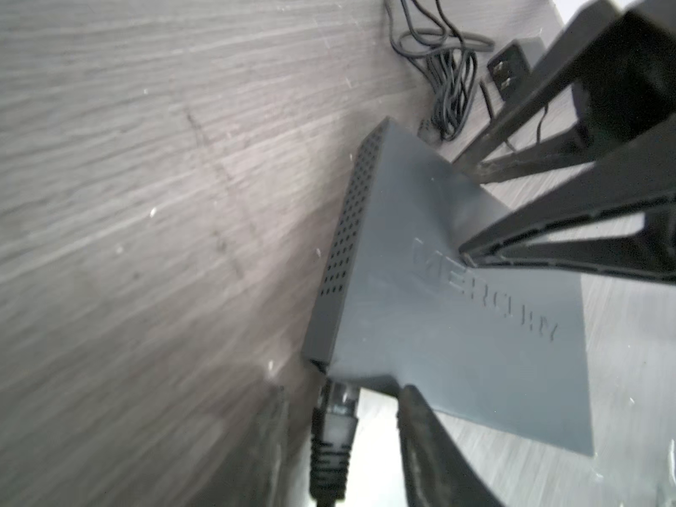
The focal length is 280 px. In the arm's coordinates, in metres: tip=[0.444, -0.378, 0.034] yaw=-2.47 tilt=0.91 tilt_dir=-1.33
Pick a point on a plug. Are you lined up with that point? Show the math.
Plug: pixel (331, 430)
Spot straight below the gripper: (337, 405)
Offset right in the picture: about -0.010 m
Offset up in the picture: about -0.003 m
Picture right, in the arm's axes = (cos(yaw), sin(yaw)) = (cos(-2.47), sin(-2.47)) = (-0.783, -0.622)
Picture up, in the arm's axes = (-sin(yaw), cos(yaw)) = (0.622, -0.783)
Move = offset right * picture right + offset up * picture up = -0.010 * (-0.783, -0.622) + (-0.003) * (0.622, -0.783) = (0.006, 0.009) m
Target = tip + move = (0.444, -0.378) + (0.006, 0.009) = (0.450, -0.369) m
Length of the move = sqrt(0.006^2 + 0.009^2) = 0.011 m
Lined up (within 0.02 m)? 0.011 < 0.02, so yes
